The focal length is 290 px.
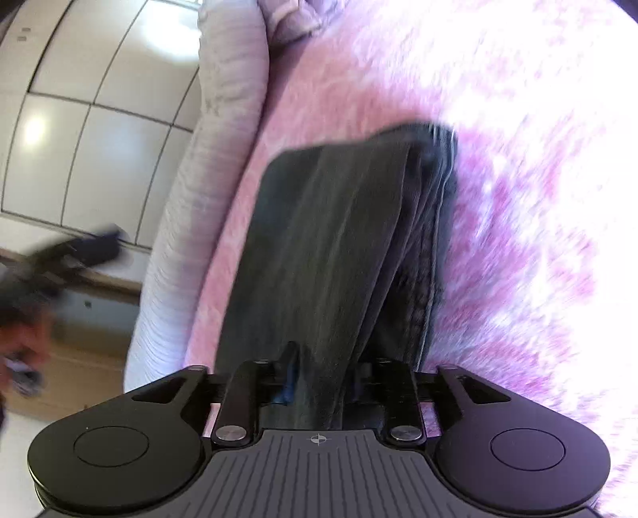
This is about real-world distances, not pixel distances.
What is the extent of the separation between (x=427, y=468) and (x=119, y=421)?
0.065 meters

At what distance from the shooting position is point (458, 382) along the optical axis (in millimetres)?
74

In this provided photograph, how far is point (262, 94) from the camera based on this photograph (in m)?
0.467

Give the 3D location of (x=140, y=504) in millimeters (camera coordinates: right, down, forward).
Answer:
(-28, 36, 32)

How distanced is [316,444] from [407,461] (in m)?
0.018

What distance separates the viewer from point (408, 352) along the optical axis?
0.128 metres

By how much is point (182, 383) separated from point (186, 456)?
0.114 ft

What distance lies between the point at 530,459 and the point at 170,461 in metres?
0.069

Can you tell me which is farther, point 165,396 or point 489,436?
point 165,396

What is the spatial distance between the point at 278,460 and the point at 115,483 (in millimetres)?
31

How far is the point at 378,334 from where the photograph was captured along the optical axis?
4.99 inches

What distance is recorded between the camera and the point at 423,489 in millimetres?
39

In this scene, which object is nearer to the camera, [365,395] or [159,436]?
[159,436]

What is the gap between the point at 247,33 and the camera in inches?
15.73

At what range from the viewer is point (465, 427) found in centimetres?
5.4

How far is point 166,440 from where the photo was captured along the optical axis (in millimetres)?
50

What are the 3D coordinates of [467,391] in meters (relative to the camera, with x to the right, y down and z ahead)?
(0.044, 0.032, 0.074)

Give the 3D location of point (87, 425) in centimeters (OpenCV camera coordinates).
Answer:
(-5.1, 3.3, 4.7)

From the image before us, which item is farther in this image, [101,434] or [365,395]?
[365,395]

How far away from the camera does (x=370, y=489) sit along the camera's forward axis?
4.1cm

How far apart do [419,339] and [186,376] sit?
100 millimetres
